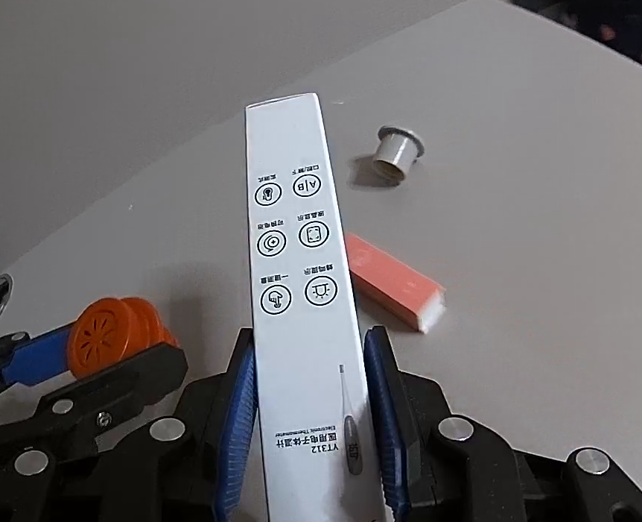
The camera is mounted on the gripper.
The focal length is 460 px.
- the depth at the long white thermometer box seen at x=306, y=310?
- I'd estimate 4.4 inches.
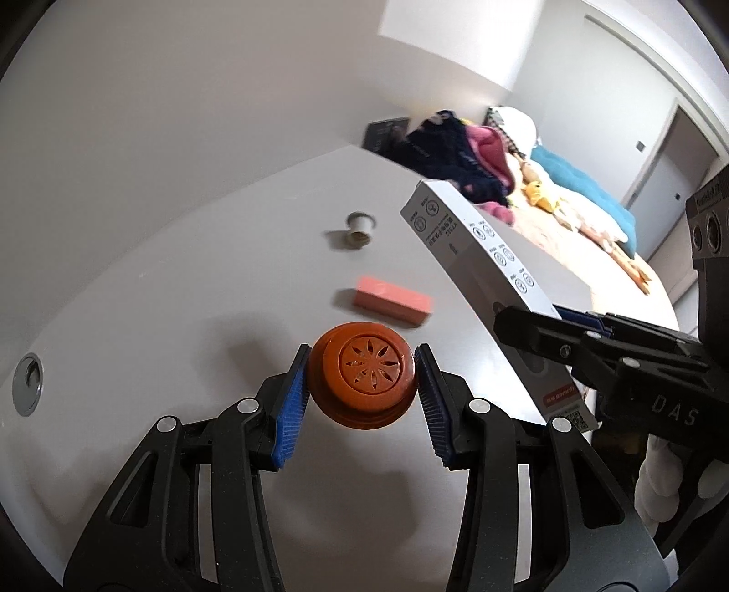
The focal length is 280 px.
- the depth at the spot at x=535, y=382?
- I'd estimate 4.7 inches.
